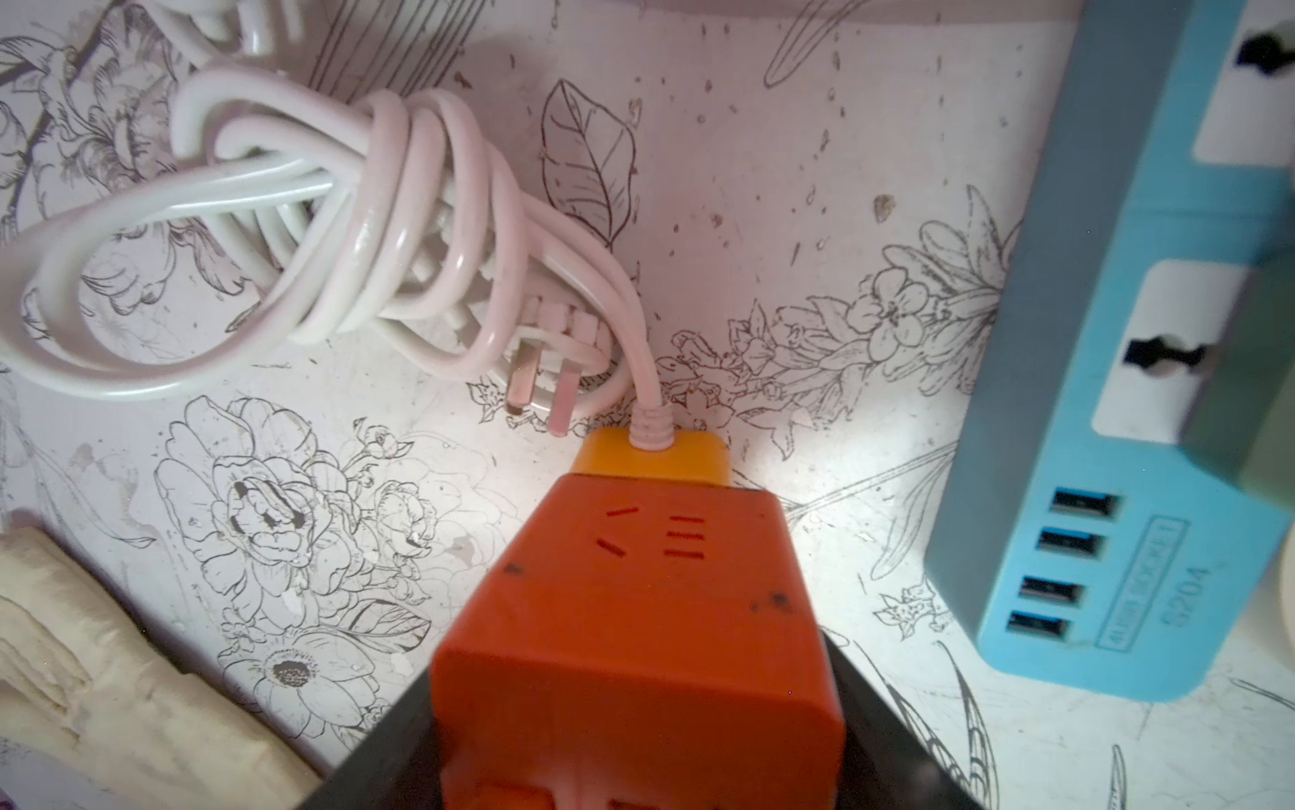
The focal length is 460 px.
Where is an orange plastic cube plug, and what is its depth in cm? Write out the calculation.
Pixel: (631, 632)
Endpoints: (457, 618), (815, 618)
Apparent size = 815 - 457 = 358 px
Actual size ≈ 5.7 cm
Depth = focal length · actual size / apparent size = 460 · 5.7 / 358 = 7.3 cm
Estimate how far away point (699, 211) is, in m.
0.130
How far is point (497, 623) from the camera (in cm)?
7.1
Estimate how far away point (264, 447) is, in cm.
18.8
